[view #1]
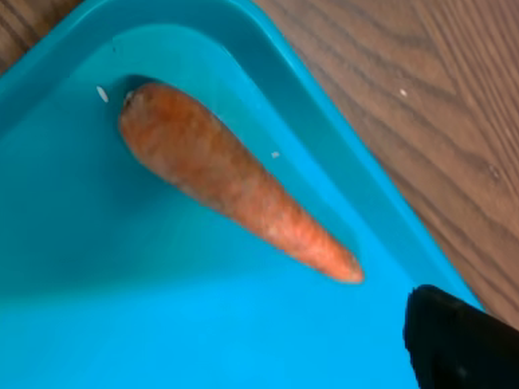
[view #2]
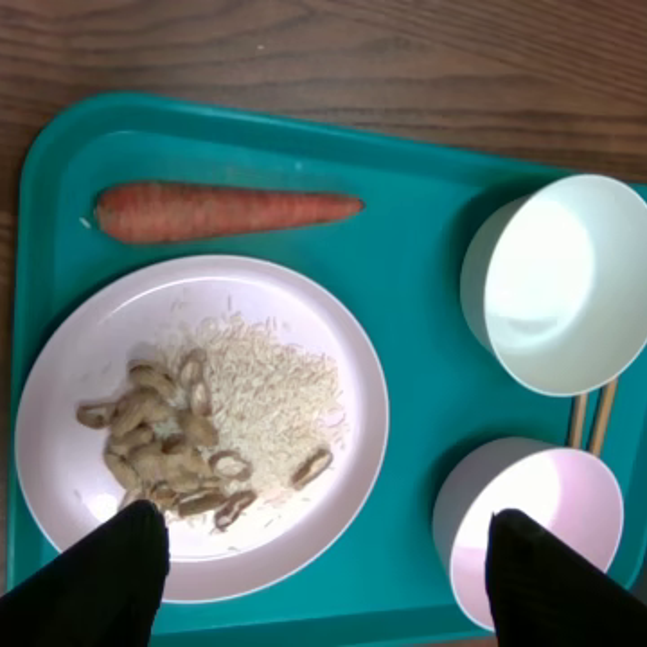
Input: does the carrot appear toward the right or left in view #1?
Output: left
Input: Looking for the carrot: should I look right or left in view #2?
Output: left
